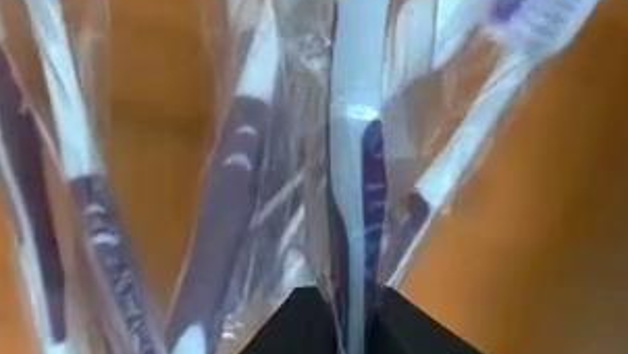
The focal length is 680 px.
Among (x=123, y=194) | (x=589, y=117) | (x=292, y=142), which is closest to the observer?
(x=292, y=142)

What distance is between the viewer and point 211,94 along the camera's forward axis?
144mm

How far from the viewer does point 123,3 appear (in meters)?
0.134

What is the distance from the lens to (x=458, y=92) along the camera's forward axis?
13.0cm

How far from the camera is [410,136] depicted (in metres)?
0.132

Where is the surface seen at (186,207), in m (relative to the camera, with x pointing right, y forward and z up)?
(-0.029, 0.152, -0.007)

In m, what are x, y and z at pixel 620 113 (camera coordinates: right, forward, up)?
(0.075, 0.169, 0.015)

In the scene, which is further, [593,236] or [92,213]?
[593,236]

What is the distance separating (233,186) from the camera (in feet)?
0.423

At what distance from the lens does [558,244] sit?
0.179 m

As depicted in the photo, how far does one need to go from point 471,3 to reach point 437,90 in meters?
0.017

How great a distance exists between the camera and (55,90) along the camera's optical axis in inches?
5.39

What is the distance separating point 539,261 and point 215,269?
0.091m

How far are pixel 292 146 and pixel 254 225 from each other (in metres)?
0.017

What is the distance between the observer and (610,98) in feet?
0.548

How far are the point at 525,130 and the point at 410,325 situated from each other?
0.090 metres

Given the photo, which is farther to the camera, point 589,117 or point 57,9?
point 589,117

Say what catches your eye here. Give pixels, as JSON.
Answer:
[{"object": "purple toothbrush", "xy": [350, 173]}]
